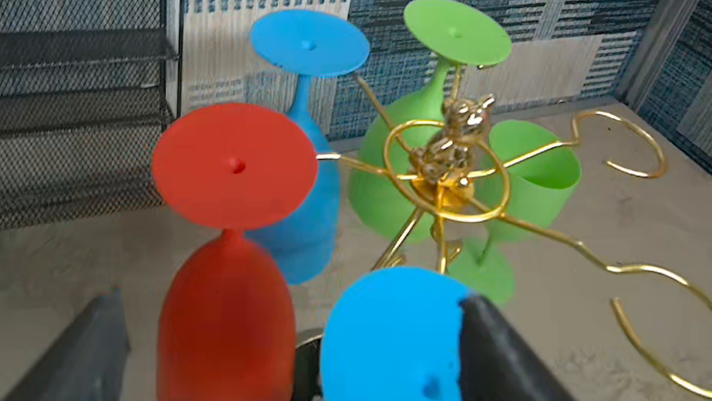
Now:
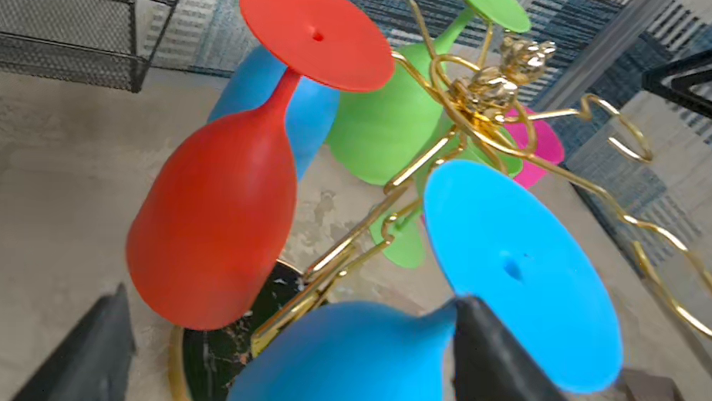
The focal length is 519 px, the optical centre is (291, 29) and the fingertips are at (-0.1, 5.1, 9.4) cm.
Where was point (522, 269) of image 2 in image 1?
[439, 384]
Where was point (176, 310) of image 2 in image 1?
out of view
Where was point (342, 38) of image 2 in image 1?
[263, 160]
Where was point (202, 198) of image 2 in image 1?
[198, 337]
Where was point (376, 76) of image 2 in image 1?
[293, 197]
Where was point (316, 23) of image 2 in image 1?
[237, 152]
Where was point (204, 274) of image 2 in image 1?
out of view
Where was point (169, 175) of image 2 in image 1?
[166, 322]
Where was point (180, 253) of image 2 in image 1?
[199, 392]
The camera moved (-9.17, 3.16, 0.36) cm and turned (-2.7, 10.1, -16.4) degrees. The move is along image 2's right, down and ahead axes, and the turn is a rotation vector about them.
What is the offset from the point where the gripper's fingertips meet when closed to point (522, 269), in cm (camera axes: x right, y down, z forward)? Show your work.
Match in image 1: (439, 384)
Lens distortion: small
Corrected for the turn = (439, 384) rotated by (2.7, -10.1, 16.4) degrees = (246, 357)
Shift in x = 246 - 522 = -276 px
Pixels from centre = 246 - 291 = -45 px
Depth = (focal length * move right - pixels from centre * move ahead) / shift = (519 * (-9.17) - (-45) * 0.36) / (-276) = (-4759.23 - (-16.2)) / (-276) = -4743.03 / (-276) = 17.2 cm
Right of the camera: about 7.7 cm
Down from the camera: about 7.5 cm
Offset = (right, down, depth) - fingertips = (7.7, 7.5, 17.2) - (-0.1, 5.1, 9.4) = (7.8, 2.4, 7.8) cm
Would closing now pinch that exact spot? no
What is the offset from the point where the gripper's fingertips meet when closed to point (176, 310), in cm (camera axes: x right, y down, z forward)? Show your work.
Match in image 1: out of view, so can't triangulate
Estimated depth: about 27.1 cm
Right of the camera: about -6.0 cm
Down from the camera: about 13.8 cm
Offset = (right, down, depth) - fingertips = (-6.0, 13.8, 27.1) - (-0.1, 5.1, 9.4) = (-5.9, 8.7, 17.7) cm
Would closing now pinch that exact spot? no
